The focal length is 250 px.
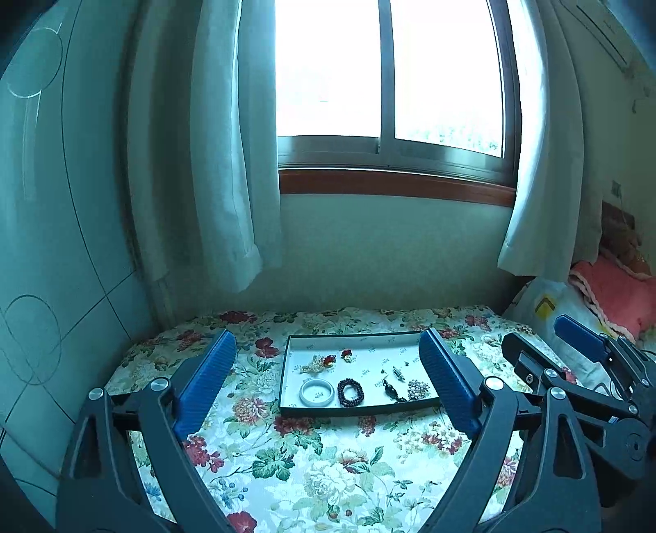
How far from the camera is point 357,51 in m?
0.612

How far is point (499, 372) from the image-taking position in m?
0.467

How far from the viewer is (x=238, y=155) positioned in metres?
0.502

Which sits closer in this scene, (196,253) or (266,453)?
(266,453)

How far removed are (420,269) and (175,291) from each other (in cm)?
84.5

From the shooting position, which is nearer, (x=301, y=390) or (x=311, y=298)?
(x=301, y=390)

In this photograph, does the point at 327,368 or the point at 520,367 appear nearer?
the point at 520,367

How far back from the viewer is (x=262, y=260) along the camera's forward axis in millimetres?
644

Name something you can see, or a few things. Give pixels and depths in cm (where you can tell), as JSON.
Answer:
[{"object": "floral bedspread", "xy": [328, 459], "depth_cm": 32.8}, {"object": "dark-rimmed white tray", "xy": [353, 410], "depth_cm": 40.0}, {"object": "pale bangle", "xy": [315, 392]}, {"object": "black pendant", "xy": [390, 388], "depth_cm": 45.7}]

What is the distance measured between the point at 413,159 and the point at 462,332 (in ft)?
1.883

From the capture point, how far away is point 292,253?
74.9cm

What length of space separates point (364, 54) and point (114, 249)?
3.298ft

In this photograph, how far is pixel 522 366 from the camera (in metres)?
0.097

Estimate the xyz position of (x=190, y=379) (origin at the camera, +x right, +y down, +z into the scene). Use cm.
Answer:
(-5.3, 4.4, 8.1)

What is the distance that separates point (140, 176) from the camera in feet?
1.604

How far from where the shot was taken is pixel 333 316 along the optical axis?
72.2 cm

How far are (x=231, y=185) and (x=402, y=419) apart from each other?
583mm

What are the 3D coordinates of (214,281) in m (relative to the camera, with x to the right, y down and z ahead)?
(-0.267, 0.039, 0.555)
